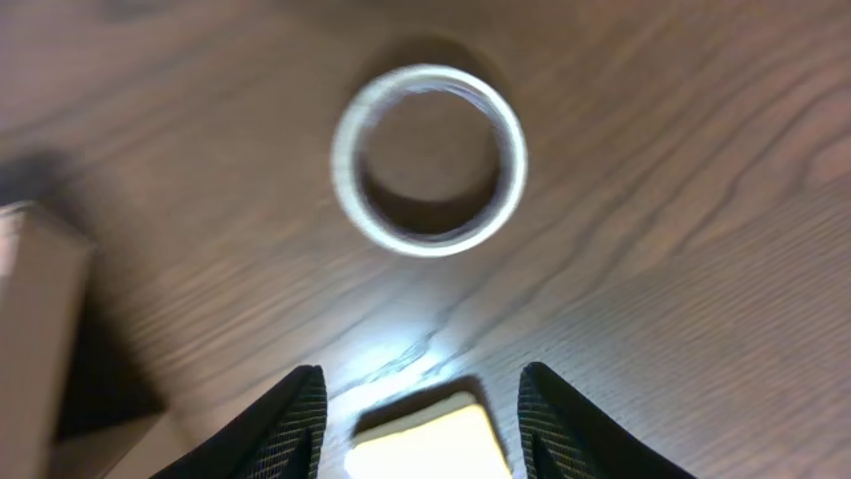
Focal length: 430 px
Centering the tool tip on the white tape roll near [345, 168] calls for a sideways translation of 4 cm to the left.
The axial distance from the jaws to the white tape roll near [345, 168] is 14 cm.
For pointing at the white tape roll near [345, 168], the required shift in the wrist image is up.
